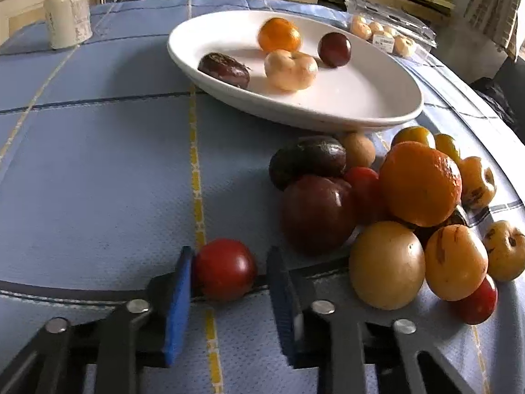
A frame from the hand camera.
Input: Check whether the width of the small red tomato is under 10 millimeters. Answer in JSON.
Output: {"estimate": false}
Input: Work out how far the small red tomato at x=225, y=268 is from the blue tablecloth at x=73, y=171. (Unit: millimeters) Answer in JSON.
Output: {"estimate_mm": 120}
Input: Which sits in front relative to the camera, the blue tablecloth or the small red tomato? Answer in JSON.
Output: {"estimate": "small red tomato"}
